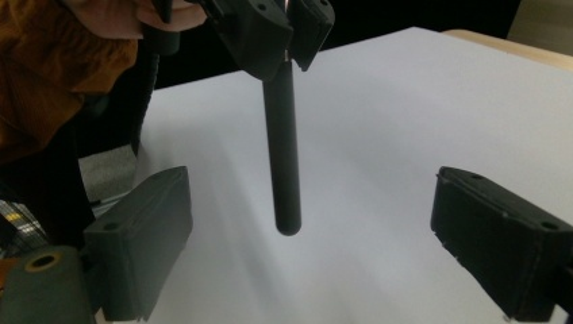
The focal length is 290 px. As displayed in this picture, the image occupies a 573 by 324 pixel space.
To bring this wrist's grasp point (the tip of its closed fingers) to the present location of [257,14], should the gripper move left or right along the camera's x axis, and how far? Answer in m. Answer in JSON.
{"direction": "left", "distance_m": 0.018}

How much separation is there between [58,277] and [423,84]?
39.8 cm

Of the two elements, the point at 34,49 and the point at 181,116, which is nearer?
the point at 34,49

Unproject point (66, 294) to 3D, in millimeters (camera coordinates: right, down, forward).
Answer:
(-35, 21, 47)

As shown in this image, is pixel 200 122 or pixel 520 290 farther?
pixel 200 122

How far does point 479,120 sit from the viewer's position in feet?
0.951

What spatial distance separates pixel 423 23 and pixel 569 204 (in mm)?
1010

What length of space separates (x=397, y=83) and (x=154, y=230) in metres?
0.374

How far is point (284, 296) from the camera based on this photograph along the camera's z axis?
18.0 cm

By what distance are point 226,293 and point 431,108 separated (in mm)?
277

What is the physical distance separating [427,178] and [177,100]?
1.174ft

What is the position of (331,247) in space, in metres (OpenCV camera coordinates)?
(0.031, 0.060, 0.202)

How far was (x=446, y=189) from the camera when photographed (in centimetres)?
8.8

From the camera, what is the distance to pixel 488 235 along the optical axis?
7.3cm

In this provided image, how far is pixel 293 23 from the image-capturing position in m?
0.111

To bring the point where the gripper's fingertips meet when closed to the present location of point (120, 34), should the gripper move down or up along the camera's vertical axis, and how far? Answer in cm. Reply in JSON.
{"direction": "up", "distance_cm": 9.2}

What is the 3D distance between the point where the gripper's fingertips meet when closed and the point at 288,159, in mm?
11

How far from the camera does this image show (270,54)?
0.317 feet

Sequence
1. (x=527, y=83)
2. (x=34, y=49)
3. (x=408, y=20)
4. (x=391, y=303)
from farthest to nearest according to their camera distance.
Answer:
(x=408, y=20), (x=527, y=83), (x=34, y=49), (x=391, y=303)

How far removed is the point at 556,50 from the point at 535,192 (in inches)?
58.03

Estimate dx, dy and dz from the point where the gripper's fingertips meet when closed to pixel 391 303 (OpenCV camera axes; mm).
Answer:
(51, 75, 55)

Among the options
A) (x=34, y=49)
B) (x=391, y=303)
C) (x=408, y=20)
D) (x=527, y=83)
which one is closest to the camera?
(x=391, y=303)

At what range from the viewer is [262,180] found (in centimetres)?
26.8

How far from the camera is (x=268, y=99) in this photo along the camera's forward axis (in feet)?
0.354

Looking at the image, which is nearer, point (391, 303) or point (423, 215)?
point (391, 303)

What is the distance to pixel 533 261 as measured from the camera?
6.2cm

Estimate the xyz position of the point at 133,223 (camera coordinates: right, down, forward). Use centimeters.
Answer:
(-3.3, 1.3, 6.2)
